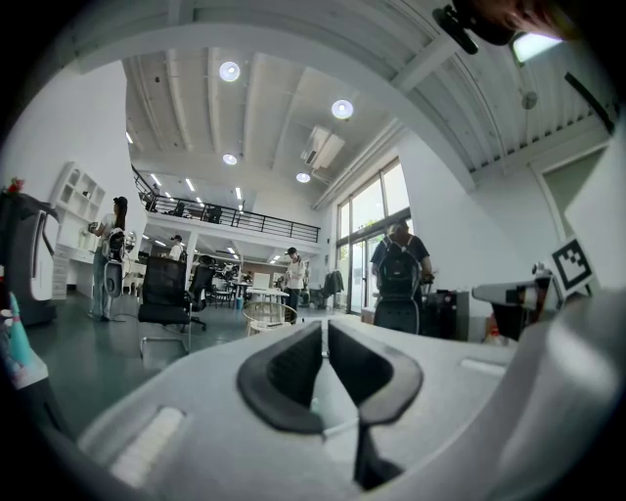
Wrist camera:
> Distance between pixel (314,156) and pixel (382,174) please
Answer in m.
2.043 m
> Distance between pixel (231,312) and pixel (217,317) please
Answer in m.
0.585 m
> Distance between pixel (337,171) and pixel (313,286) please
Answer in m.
4.572 m
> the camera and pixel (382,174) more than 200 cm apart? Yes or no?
Yes
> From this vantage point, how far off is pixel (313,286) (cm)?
That's 558.6 cm.
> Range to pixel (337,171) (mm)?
Somewhere near 5372 mm.
